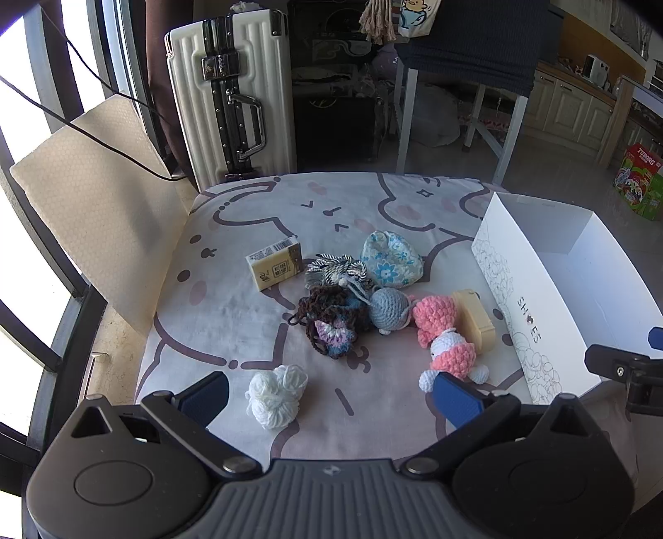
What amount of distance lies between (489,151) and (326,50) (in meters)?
0.85

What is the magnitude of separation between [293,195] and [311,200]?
3.9 cm

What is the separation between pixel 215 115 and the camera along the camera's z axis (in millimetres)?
506

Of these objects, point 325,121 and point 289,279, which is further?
point 325,121

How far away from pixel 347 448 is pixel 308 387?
0.276 feet

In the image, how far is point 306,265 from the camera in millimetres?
460

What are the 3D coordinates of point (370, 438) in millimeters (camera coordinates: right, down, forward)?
(43, 147, 309)

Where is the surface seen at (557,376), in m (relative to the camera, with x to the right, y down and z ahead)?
(0.260, 0.085, 0.276)

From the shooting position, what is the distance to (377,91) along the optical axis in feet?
2.93

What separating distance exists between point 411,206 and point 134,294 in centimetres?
51.1

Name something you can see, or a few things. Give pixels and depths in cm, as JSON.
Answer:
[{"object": "white suitcase", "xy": [232, 103], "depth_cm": 48.6}, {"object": "white yarn ball", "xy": [275, 393], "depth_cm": 30.0}, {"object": "blue floral pouch", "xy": [392, 258], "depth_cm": 43.3}, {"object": "yellow carton", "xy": [275, 265], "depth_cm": 41.3}, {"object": "grey-blue crochet ball", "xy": [389, 309], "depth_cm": 35.2}]

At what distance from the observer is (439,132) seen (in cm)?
107.1

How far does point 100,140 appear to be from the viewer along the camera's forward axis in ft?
1.03

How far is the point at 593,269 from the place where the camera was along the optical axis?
1.412 ft

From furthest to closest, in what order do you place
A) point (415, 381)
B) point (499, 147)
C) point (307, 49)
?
point (307, 49) → point (499, 147) → point (415, 381)

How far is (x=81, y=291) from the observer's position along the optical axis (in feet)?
1.18

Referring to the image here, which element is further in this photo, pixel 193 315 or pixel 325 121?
pixel 325 121

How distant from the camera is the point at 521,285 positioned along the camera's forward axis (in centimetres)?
34.9
